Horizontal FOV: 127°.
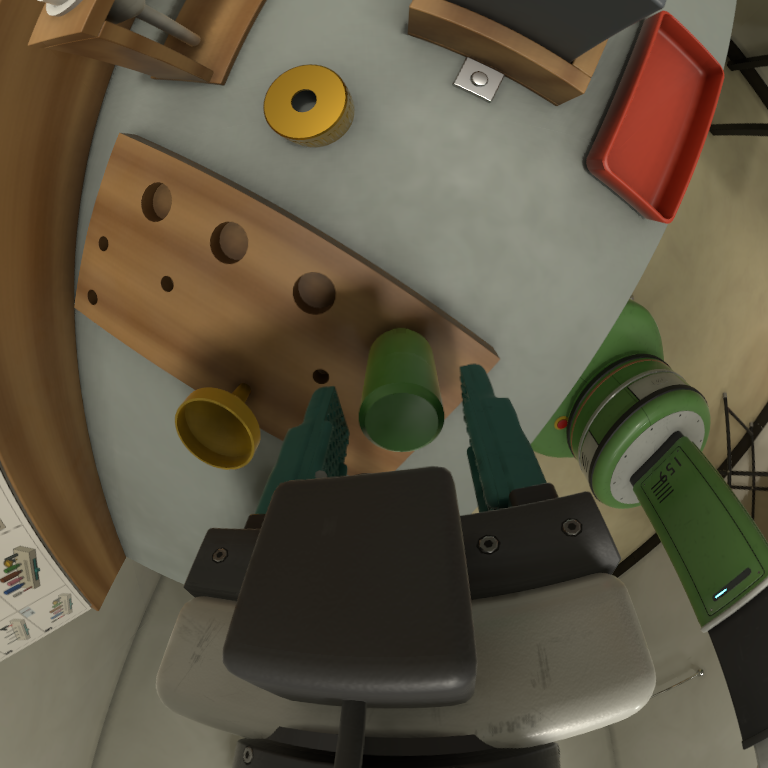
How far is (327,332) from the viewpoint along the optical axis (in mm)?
203

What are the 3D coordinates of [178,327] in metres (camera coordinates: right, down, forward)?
(-0.138, -0.038, 0.203)

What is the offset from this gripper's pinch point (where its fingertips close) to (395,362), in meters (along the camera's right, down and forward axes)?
(-0.003, -0.017, -0.008)

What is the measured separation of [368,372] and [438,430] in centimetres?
4.2

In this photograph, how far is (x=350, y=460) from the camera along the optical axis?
9.97 inches

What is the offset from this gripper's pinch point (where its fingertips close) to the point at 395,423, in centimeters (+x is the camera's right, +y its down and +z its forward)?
(-0.3, 0.8, -1.7)

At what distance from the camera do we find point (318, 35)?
4.92 inches

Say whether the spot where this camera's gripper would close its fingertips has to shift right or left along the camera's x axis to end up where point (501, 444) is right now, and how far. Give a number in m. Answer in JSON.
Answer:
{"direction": "right", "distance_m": 0.027}

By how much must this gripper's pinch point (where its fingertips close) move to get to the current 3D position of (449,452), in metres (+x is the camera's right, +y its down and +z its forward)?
(0.044, 0.046, 0.112)

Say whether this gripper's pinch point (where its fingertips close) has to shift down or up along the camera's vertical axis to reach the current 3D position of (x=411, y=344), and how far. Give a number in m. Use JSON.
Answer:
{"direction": "up", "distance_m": 0.027}

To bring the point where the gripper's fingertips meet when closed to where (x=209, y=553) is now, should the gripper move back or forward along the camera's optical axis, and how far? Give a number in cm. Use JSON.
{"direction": "back", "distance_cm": 8.7}

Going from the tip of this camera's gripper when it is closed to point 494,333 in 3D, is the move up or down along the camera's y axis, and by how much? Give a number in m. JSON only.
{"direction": "up", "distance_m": 0.041}

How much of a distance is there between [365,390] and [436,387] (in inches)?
1.18

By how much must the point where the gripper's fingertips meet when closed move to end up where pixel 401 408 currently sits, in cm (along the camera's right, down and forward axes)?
(-0.1, 0.2, -2.0)

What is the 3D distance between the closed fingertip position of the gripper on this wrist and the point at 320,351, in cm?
7.5

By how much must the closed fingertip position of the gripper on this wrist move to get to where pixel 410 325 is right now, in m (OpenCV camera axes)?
(0.007, -0.042, 0.041)

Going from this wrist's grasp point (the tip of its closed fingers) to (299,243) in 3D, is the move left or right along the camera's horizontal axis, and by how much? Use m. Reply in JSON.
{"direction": "left", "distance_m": 0.054}

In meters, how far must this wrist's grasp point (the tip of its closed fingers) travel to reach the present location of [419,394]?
0.024

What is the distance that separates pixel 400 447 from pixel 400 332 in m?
0.063

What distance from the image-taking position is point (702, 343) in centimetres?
101.2
